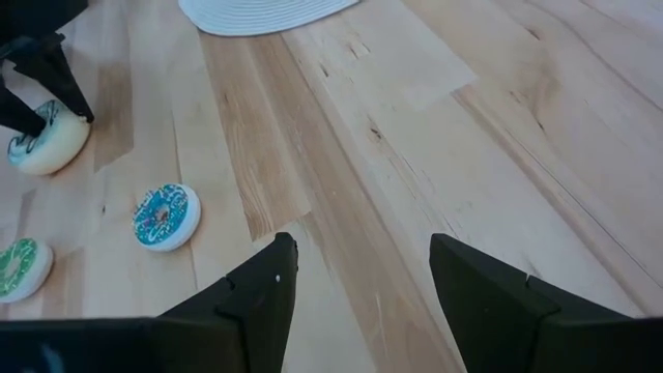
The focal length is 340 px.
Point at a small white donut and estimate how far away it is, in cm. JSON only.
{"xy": [167, 217], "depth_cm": 22.5}
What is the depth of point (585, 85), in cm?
18.5
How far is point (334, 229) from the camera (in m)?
0.198
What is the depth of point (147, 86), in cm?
33.8
